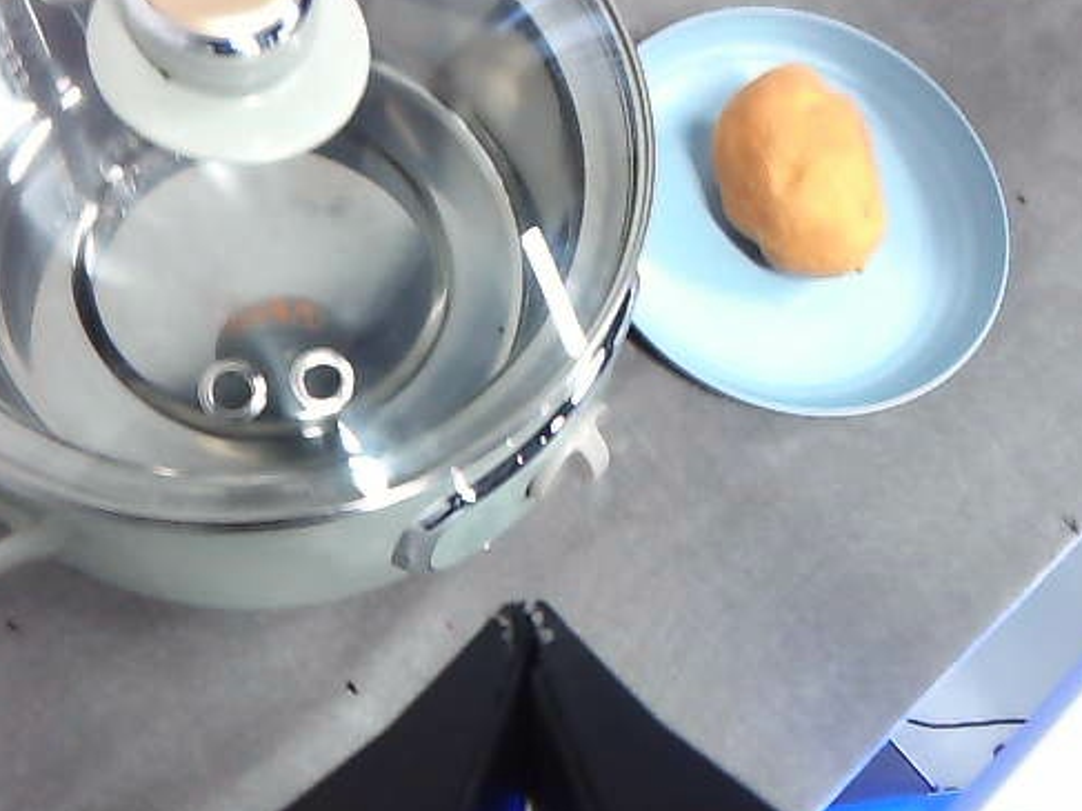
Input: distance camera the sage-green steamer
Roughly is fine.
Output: about 282 mm
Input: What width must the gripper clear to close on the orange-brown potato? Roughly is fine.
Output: about 65 mm
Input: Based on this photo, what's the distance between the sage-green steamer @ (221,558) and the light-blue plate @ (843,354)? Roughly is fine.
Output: about 291 mm
